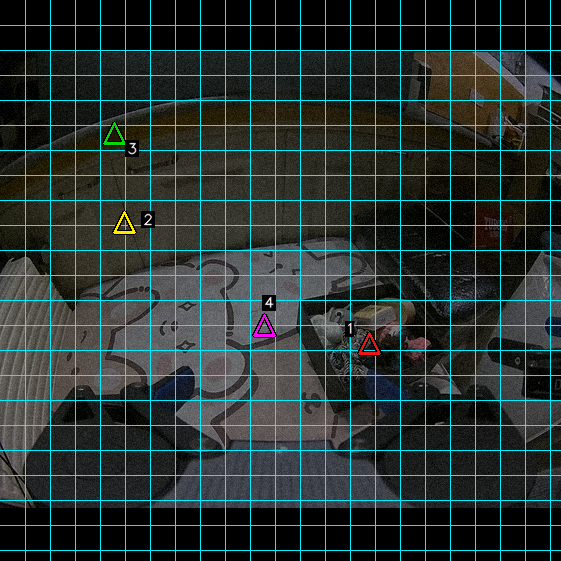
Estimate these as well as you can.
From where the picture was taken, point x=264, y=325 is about 467 millimetres away.
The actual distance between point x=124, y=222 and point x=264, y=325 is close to 374 millimetres.
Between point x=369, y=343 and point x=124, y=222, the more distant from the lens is point x=124, y=222.
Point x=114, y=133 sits 304 millimetres from the camera.
